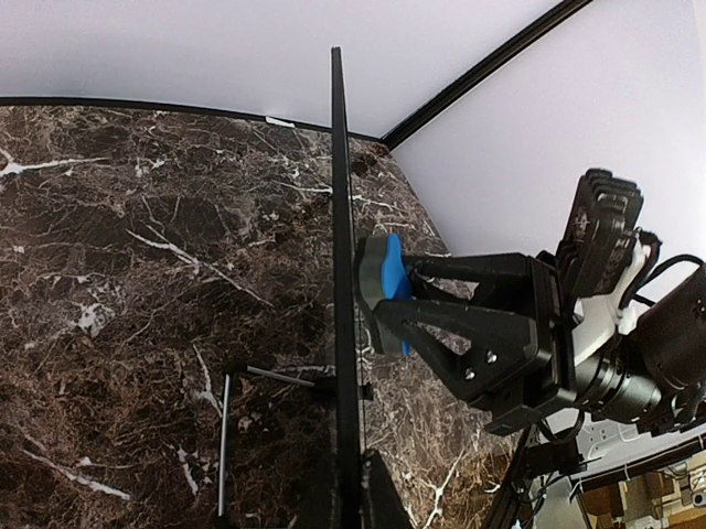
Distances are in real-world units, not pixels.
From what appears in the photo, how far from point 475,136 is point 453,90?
0.386 ft

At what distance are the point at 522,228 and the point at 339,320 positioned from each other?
30.46 inches

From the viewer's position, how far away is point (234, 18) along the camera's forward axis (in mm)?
373

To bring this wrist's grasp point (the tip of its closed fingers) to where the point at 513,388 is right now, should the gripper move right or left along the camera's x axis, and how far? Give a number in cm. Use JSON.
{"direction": "right", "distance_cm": 8.7}

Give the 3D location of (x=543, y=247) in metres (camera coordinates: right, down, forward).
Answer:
(0.434, -0.040, 0.743)

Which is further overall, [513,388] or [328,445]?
[328,445]

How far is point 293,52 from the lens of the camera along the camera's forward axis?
0.483 m

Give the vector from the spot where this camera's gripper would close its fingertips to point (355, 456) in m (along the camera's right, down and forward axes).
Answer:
(0.001, -0.007, -0.008)

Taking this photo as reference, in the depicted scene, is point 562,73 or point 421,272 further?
point 562,73

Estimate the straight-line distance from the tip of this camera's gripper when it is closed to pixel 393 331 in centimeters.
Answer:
11.1

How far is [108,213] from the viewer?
11.96 inches

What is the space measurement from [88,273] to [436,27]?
63.6cm

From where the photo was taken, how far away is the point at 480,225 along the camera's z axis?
2.705 ft

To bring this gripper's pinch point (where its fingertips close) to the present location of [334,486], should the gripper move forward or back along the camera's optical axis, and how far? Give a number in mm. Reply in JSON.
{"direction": "back", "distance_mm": 19}

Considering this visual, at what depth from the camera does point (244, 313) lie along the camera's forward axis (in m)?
0.365

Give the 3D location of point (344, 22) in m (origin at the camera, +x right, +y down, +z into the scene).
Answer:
(0.002, -0.350, 0.468)

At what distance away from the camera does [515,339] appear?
164mm

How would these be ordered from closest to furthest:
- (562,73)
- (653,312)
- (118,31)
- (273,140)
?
(653,312) → (118,31) → (273,140) → (562,73)

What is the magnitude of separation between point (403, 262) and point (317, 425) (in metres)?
0.230

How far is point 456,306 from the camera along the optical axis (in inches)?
7.04

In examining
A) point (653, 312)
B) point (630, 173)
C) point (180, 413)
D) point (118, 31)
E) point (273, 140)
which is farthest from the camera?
point (630, 173)

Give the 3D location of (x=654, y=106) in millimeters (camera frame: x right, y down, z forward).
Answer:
(637, -326, 541)

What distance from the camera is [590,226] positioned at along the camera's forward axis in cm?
12.9

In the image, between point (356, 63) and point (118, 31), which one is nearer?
point (118, 31)

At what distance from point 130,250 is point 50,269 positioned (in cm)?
7.9

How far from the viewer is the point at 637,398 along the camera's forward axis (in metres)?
0.183

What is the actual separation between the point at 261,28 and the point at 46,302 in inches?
15.66
